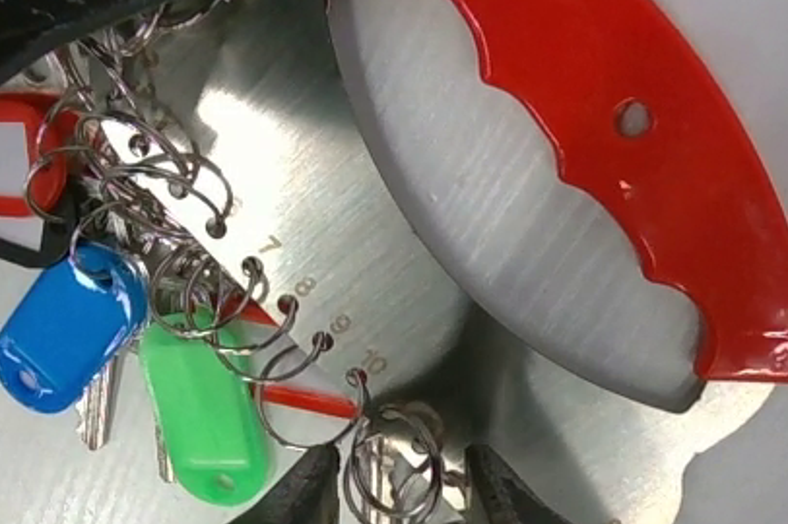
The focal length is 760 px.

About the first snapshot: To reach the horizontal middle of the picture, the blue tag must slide right.
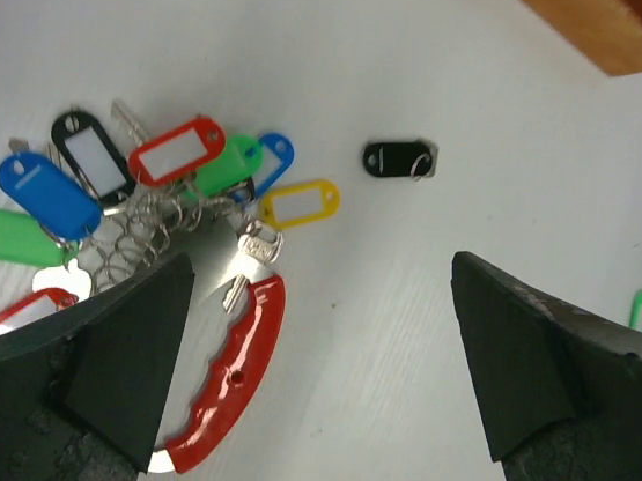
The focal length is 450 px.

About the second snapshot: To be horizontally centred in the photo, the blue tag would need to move right.
